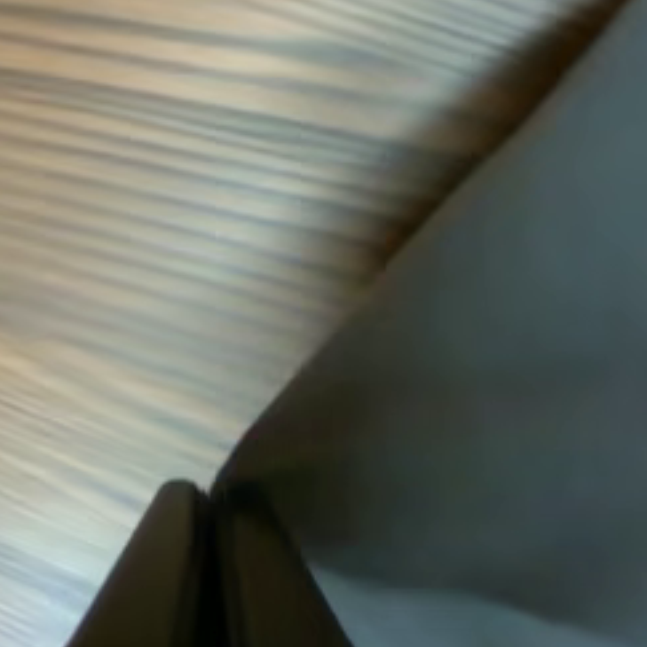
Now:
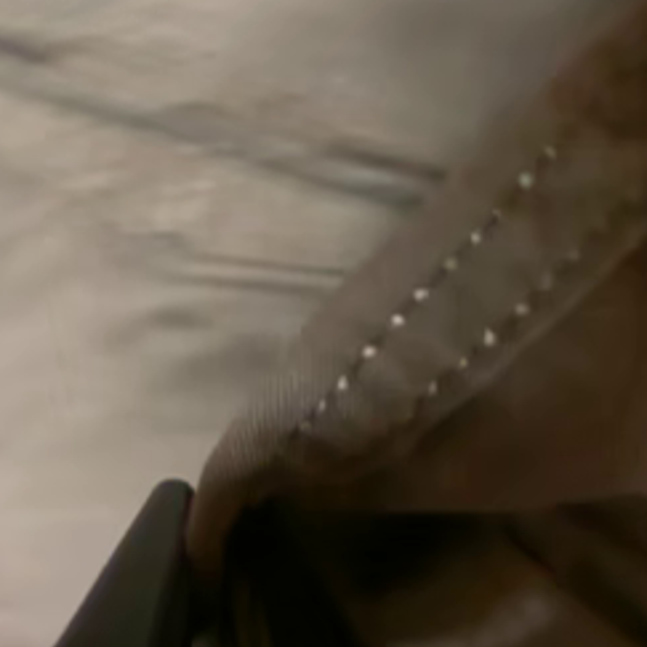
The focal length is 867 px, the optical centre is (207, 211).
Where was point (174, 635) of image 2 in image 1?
on the gripper
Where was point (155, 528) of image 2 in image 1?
on the gripper
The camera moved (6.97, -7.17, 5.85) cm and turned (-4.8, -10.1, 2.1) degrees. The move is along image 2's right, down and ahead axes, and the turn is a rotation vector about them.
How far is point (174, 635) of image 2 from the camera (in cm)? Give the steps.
In image 1: it moves with the camera, so can't triangulate
Depth by eye ≈ 6.5 cm
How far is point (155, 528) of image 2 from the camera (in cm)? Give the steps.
In image 1: it moves with the camera, so can't triangulate
Depth by eye ≈ 7.9 cm
